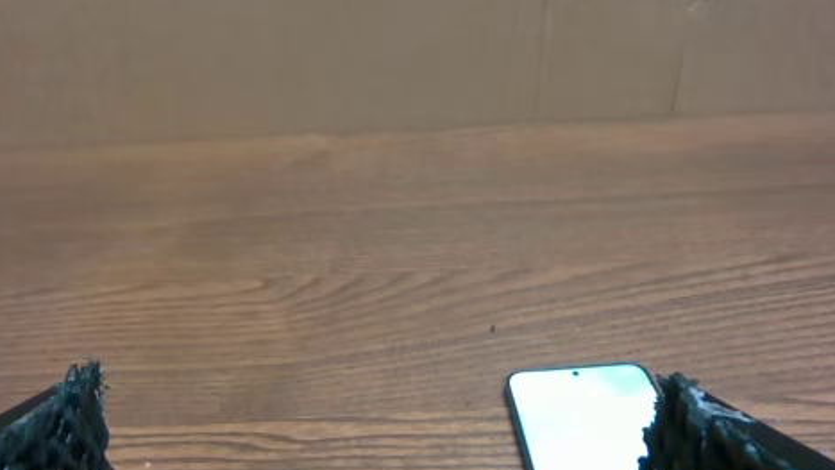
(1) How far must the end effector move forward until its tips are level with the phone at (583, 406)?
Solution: About 0.146 m
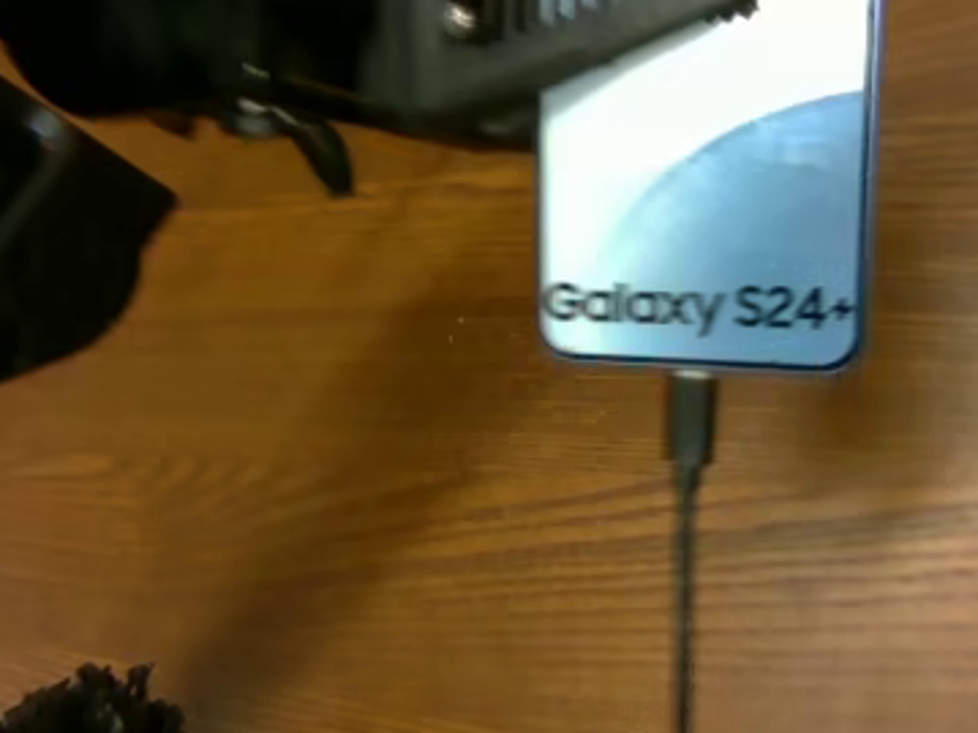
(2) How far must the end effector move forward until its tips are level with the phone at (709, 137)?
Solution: About 0.118 m
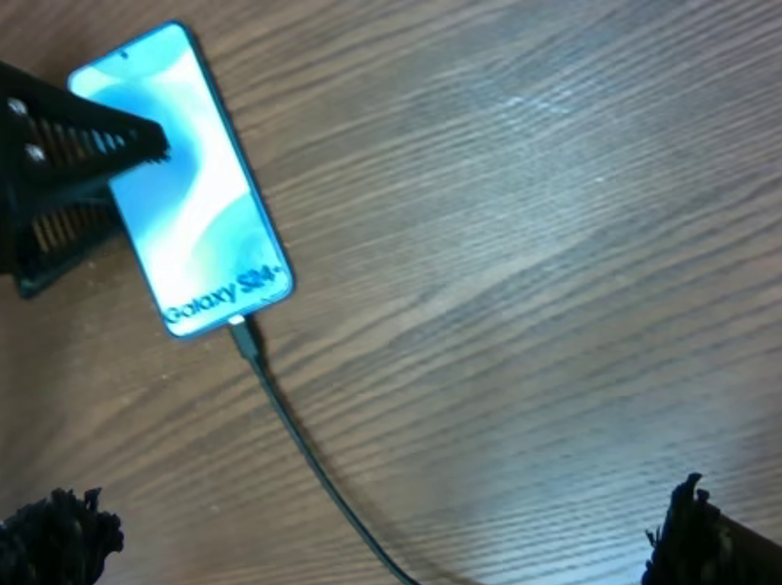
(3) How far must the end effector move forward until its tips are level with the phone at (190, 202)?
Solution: About 0.232 m
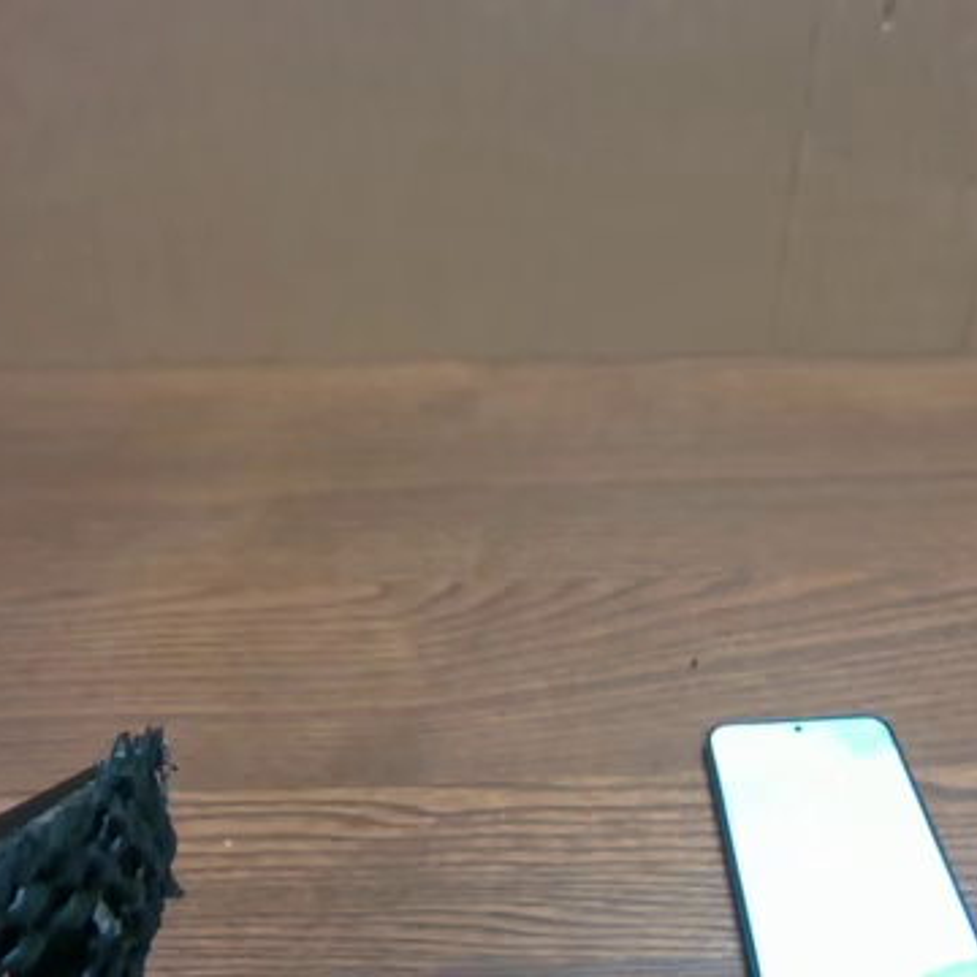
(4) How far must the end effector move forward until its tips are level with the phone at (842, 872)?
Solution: About 0.144 m
